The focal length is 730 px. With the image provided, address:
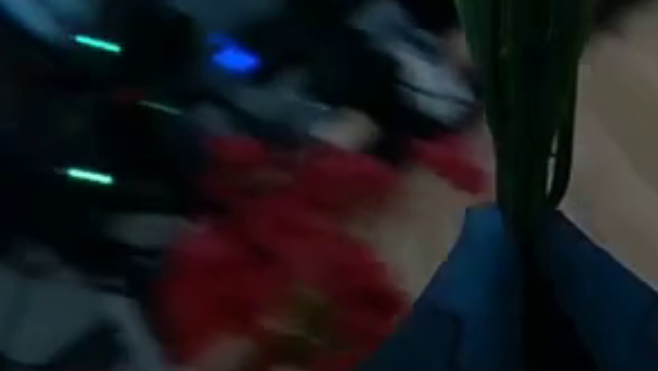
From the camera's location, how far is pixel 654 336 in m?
0.06

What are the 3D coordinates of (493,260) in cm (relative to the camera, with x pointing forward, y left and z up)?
(8.4, -1.9, -0.9)

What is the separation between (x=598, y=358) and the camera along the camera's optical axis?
64 millimetres

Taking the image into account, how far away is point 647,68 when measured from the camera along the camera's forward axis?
684 mm

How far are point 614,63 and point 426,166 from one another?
23.4 centimetres

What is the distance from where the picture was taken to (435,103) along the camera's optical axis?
82.9 centimetres

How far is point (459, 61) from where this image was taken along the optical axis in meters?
0.89

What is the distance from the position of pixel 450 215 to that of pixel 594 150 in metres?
0.16

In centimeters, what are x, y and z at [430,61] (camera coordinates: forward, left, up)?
(87.5, -12.5, 15.2)

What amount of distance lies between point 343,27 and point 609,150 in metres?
0.31

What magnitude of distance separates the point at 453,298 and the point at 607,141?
642mm

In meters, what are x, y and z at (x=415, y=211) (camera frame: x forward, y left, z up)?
(0.780, -0.094, -0.027)

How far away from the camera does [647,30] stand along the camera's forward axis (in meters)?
0.72

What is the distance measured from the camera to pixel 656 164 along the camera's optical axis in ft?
2.00

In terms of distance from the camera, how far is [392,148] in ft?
2.80

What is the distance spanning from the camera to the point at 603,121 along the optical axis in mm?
683
